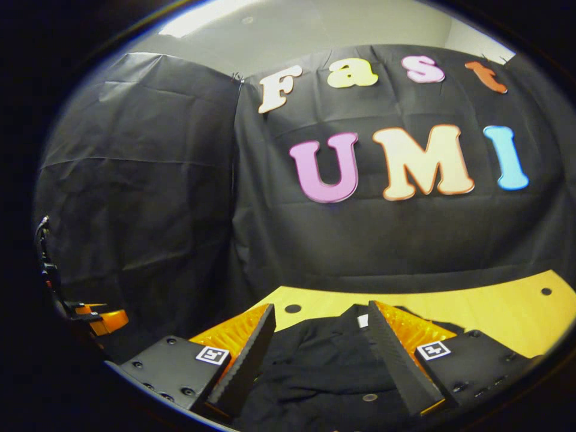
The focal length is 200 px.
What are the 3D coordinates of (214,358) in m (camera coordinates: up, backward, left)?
(-0.068, -0.060, 0.036)

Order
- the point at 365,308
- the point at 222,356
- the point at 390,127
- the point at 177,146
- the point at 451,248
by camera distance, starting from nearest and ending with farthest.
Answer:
the point at 222,356 < the point at 365,308 < the point at 451,248 < the point at 390,127 < the point at 177,146

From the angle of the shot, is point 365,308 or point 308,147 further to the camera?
point 308,147

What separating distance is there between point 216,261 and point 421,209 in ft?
2.90

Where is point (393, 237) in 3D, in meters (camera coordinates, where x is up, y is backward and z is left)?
(-0.083, -0.656, -0.393)

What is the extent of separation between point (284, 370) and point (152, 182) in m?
0.81

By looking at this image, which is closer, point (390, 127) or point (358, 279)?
point (390, 127)

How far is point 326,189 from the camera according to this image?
76.8cm

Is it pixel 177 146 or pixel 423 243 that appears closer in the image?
pixel 423 243

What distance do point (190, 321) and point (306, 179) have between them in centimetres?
85.4

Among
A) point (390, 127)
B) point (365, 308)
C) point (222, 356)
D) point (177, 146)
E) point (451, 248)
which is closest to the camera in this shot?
point (222, 356)

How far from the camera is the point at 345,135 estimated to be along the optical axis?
2.301ft

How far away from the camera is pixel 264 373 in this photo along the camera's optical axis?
0.26 meters

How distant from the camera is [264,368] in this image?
0.910ft

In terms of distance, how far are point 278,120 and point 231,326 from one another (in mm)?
956

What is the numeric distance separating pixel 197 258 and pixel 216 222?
20.5cm

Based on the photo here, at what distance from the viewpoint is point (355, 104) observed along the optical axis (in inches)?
26.36

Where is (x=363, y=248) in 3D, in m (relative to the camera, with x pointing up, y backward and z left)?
(-0.138, -0.719, -0.295)

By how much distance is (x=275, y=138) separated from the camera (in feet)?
2.83

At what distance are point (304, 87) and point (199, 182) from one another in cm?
70.2

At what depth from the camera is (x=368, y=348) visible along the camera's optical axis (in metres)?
0.28

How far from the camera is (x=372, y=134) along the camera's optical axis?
65.4 cm

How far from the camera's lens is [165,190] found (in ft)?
2.25
